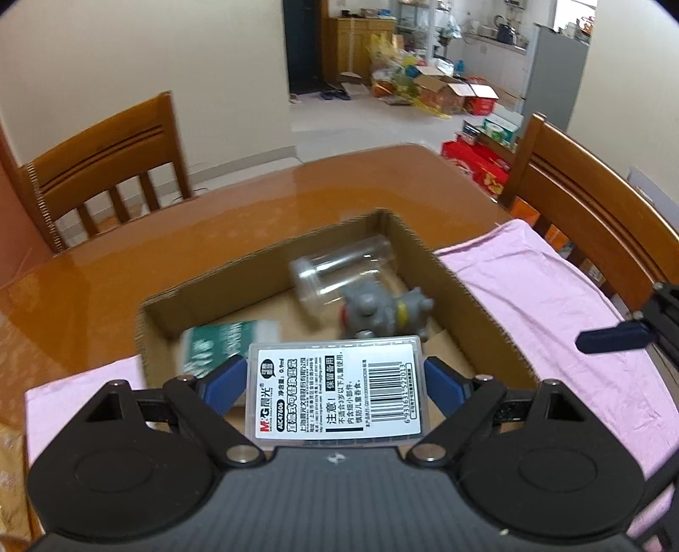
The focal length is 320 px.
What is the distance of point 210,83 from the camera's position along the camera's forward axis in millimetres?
1429

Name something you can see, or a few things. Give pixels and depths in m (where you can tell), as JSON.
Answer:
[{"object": "open cardboard box", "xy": [466, 293], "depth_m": 0.232}, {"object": "grey toy animal", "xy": [381, 314], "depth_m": 0.238}, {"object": "glossy wooden table", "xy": [191, 221], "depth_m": 0.409}, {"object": "clear empty jar", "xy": [340, 271]}, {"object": "green-and-white packet", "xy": [221, 339], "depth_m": 0.227}, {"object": "clear plastic case", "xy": [335, 390]}]

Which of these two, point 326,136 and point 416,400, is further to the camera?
point 326,136

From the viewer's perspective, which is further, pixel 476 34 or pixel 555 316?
pixel 476 34

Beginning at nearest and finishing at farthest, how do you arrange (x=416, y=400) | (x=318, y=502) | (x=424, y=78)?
(x=318, y=502)
(x=416, y=400)
(x=424, y=78)

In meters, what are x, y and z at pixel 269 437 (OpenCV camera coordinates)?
(-0.028, 0.064, 0.120)

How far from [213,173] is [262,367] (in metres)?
2.04

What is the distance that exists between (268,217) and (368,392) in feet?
1.08

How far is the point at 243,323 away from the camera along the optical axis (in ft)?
0.78

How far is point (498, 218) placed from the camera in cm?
41.1

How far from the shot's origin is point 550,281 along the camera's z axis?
32.8 centimetres

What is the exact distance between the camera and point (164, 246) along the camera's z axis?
1.238ft

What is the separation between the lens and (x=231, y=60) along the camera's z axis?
1.38 m

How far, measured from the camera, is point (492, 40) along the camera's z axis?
2924 mm

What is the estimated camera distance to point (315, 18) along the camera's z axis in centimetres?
268.9

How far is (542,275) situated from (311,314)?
0.29 meters

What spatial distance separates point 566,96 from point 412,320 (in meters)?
2.00

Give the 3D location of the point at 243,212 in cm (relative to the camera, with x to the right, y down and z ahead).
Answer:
(-12.7, -10.1, 41.6)
